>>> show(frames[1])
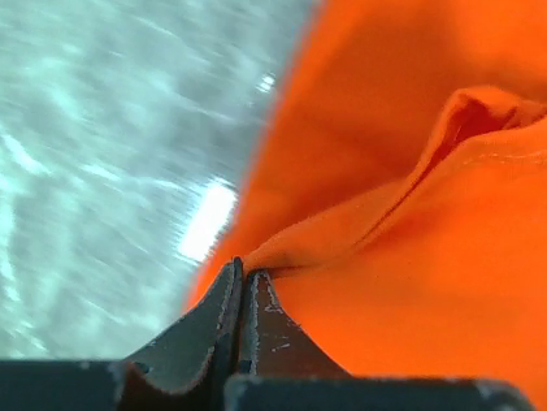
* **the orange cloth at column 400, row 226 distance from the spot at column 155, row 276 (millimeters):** 109
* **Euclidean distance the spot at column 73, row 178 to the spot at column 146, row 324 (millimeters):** 73
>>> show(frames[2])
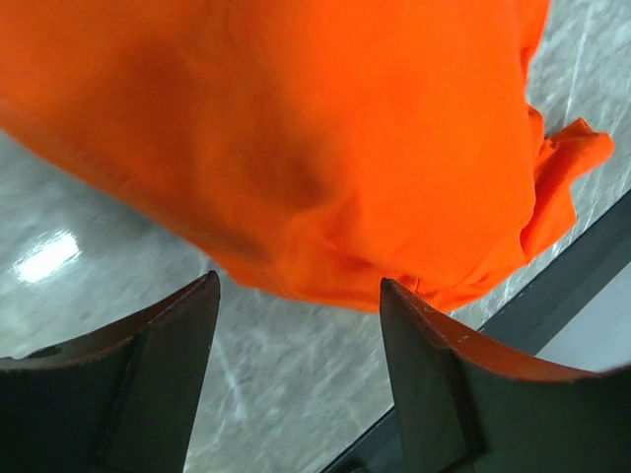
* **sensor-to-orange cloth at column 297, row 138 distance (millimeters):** 163
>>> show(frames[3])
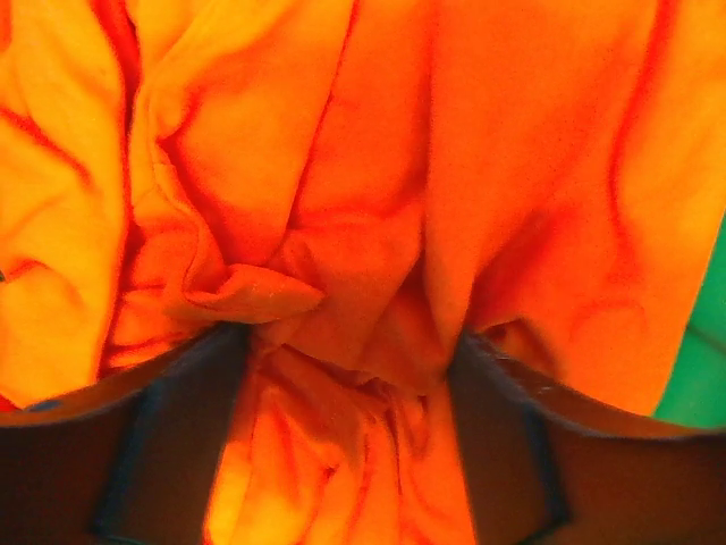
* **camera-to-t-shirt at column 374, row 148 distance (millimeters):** 118
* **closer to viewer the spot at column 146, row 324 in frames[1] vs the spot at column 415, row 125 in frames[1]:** spot at column 415, row 125 in frames[1]
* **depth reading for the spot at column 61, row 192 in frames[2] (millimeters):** 147
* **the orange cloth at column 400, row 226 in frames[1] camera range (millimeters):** 210
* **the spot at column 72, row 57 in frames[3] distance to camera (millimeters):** 106
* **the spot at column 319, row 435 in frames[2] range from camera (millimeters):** 298
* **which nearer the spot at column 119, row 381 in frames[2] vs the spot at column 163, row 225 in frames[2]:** spot at column 119, row 381 in frames[2]
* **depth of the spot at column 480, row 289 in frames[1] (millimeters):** 213
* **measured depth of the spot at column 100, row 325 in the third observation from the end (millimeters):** 234
